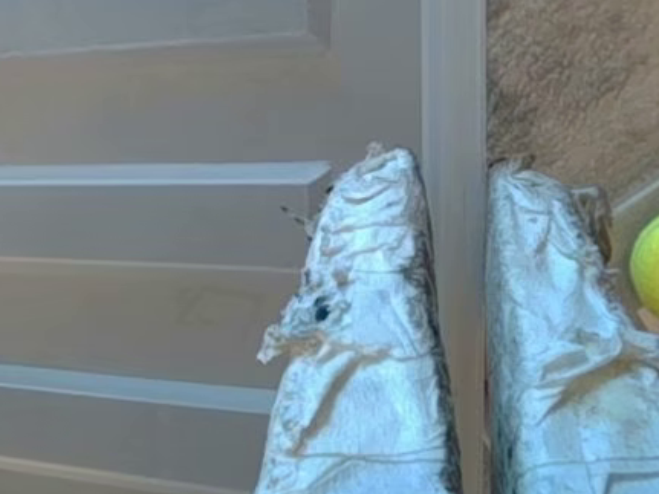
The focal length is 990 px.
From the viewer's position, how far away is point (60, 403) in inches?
6.66

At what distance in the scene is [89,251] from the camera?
165 millimetres

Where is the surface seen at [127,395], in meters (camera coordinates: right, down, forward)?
(-0.033, 0.025, 0.164)

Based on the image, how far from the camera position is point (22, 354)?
6.77 inches

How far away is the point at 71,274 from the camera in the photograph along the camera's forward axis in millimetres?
167

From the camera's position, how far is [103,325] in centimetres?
16.5

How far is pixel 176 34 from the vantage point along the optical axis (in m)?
0.157

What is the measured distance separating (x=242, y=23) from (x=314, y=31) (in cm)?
1.2

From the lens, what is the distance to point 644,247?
504 mm

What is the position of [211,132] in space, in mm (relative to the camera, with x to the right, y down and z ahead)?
(-18, -18, 155)

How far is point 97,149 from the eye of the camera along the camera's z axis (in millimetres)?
164

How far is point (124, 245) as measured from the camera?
16.3cm

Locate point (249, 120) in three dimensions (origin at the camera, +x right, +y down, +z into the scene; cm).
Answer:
(-1.2, -1.9, 15.3)
